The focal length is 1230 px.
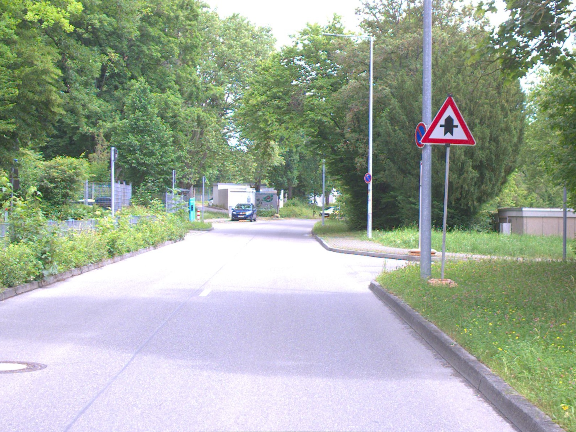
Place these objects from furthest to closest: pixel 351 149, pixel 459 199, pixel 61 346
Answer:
pixel 351 149
pixel 459 199
pixel 61 346

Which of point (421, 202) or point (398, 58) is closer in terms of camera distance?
point (421, 202)

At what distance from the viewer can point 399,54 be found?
5847 cm

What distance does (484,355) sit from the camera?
11.0 m

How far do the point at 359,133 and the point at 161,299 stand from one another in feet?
138

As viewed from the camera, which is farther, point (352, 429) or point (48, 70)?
point (48, 70)

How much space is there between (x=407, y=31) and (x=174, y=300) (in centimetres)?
4204

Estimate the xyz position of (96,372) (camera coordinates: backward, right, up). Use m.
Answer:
(-10.59, -1.65, -1.33)

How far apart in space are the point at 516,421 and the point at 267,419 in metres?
1.73

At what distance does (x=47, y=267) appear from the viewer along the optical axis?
20298mm

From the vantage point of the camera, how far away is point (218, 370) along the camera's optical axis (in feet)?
35.7

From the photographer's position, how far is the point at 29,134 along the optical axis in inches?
1749

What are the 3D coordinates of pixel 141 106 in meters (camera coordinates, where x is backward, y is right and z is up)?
(-73.84, -8.79, 6.51)

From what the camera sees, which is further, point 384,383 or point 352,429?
point 384,383

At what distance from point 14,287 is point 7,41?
946 inches

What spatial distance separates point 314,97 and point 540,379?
2065 inches

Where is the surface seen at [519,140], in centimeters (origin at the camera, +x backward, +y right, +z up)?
(-5085, 955, 311)

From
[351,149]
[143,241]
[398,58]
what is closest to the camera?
[143,241]

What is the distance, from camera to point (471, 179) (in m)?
51.3

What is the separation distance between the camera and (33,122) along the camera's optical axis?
43.1 m

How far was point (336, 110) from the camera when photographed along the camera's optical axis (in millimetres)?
60097

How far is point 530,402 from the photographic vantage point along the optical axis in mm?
8724

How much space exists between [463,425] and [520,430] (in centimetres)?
41
